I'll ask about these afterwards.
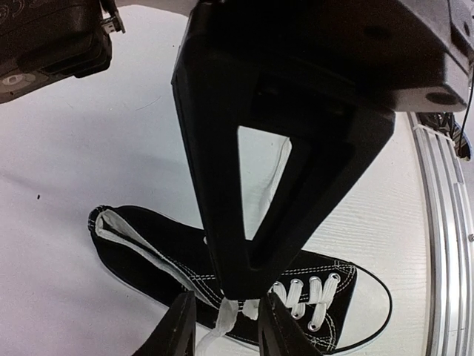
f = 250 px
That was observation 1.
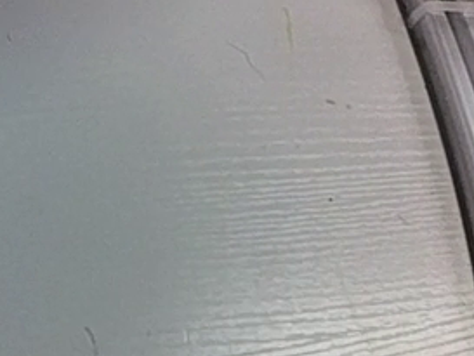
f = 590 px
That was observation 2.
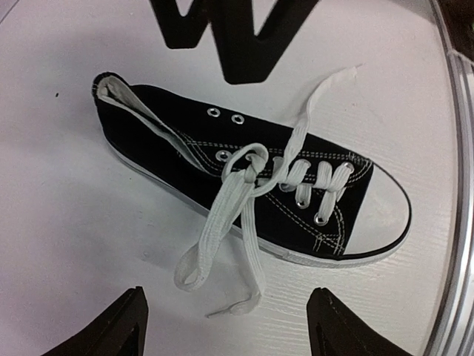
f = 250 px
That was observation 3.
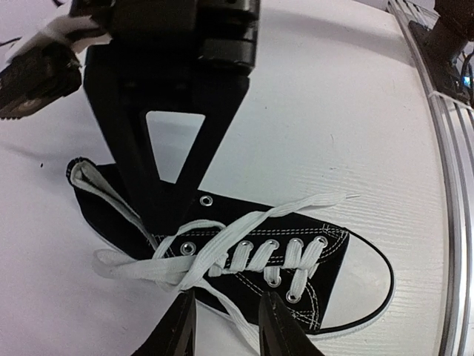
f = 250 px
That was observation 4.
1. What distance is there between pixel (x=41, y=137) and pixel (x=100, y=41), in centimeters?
20.6 cm
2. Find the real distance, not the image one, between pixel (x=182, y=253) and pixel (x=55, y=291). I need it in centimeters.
14.3 cm
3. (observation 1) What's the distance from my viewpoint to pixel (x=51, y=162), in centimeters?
22.2 cm
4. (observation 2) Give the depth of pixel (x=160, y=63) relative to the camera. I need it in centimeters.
23.1 cm
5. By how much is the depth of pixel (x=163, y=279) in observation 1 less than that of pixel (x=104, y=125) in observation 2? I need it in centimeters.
6.0 cm
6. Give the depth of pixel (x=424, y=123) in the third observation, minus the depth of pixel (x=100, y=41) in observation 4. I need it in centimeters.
10.0 cm
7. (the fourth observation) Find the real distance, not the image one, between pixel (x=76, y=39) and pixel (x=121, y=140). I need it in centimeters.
6.9 cm
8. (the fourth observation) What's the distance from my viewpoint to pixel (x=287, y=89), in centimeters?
26.5 cm
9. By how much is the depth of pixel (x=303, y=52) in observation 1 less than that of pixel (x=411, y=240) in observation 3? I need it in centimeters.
13.4 cm
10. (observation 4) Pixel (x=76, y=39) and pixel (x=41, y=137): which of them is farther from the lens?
pixel (x=41, y=137)
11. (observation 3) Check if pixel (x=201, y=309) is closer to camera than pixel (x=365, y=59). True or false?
true
